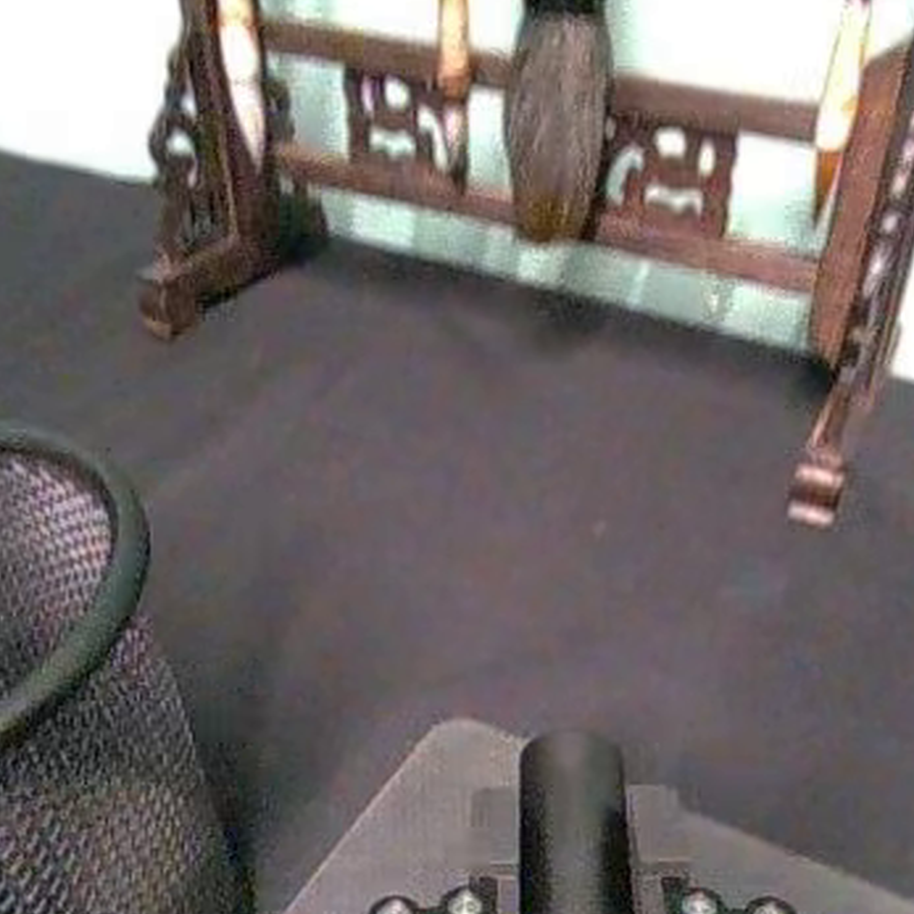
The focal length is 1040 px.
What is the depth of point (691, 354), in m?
0.38
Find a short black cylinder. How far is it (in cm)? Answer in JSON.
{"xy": [570, 860], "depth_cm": 14.4}
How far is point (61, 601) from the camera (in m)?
0.19
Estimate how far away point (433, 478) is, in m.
0.32
